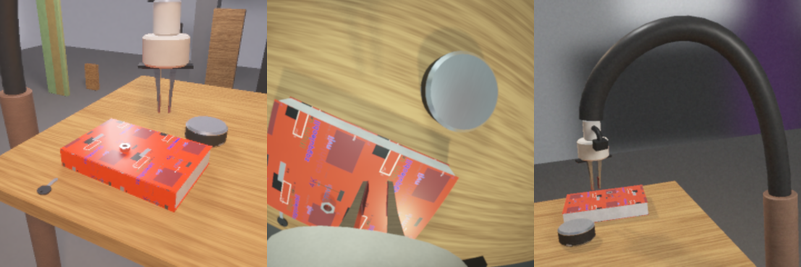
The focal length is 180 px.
The can @ (460, 91): more than 0.12m from the lens or not? (Y/N) -> Y
What's the z-distance of the book @ (339, 168) from the camera? Tell me briefly. -> About 0.178m from the camera.
Which is nearest the camera out of the key @ (282, 220) and point (498, 240)? Tell me briefly. -> It looks like the key @ (282, 220) is nearer.
Would you say the nut @ (326, 207) lies more than 0.1m from where the camera is? (Y/N) -> Y
